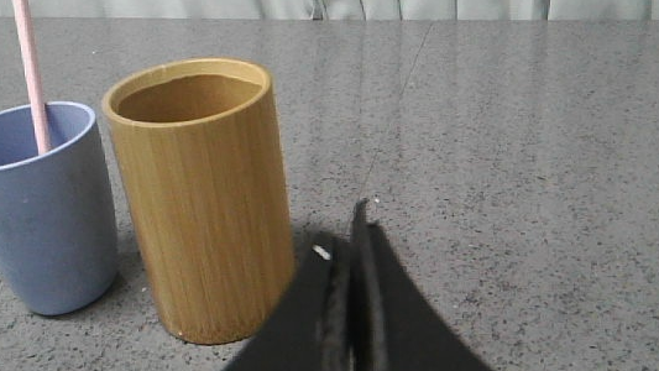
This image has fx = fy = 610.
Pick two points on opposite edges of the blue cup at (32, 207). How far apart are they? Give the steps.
True size ≈ 12.1 cm
Edges: (11, 109), (56, 314)
Size in the image = √((56 - 11)² + (314 - 109)²) = 210 px
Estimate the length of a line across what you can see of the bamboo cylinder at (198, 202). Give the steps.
True size ≈ 7.6 cm
Edges: (133, 219), (284, 180)
Size in the image = √((284 - 133)² + (219 - 180)²) = 156 px
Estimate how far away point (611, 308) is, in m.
0.322
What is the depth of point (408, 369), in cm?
7.0
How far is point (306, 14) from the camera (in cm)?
82.4
